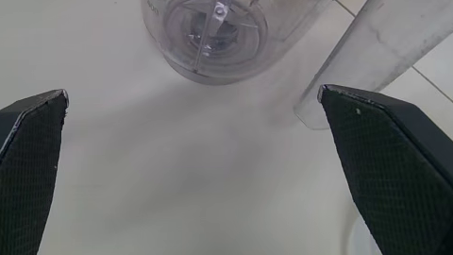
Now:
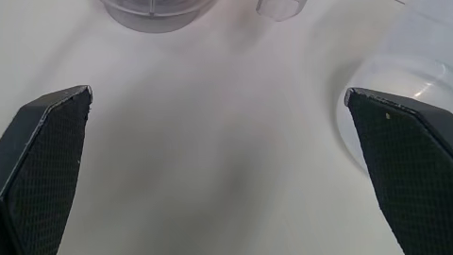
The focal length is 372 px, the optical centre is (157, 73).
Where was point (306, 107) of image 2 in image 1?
[321, 216]
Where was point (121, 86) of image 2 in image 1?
[143, 130]
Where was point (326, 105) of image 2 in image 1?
[344, 221]
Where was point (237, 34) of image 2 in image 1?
[279, 110]
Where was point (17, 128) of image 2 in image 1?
on the gripper
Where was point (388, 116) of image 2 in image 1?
on the gripper
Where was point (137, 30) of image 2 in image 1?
[180, 76]
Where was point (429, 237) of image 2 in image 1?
on the gripper
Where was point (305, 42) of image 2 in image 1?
hidden
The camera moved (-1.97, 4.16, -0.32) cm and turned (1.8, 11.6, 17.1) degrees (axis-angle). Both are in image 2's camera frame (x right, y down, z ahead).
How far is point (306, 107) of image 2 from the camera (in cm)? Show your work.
Match in image 1: (321, 216)
Lens distortion: small
Corrected for the turn = (321, 216) rotated by (-1.8, -11.6, -17.1) degrees = (273, 178)
Parallax in y = 178 - 107 = 71 px
Pixels from centre = 178 - 73 = 105 px
Depth = (focal length * move down - pixels from centre * move ahead) / parallax = (372 * 4.16 - 105 * (-0.32)) / 71 = (1547.52 - (-33.6)) / 71 = 1581.12 / 71 = 22.3 cm
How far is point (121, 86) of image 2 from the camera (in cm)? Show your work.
Match in image 1: (143, 130)
Lens distortion: small
Corrected for the turn = (143, 130) rotated by (-1.8, -11.6, -17.1) degrees = (87, 156)
Parallax in y = 156 - 86 = 70 px
Pixels from centre = 156 - 73 = 83 px
Depth = (focal length * move down - pixels from centre * move ahead) / parallax = (372 * 4.16 - 83 * (-0.32)) / 70 = (1547.52 - (-26.56)) / 70 = 1574.08 / 70 = 22.5 cm
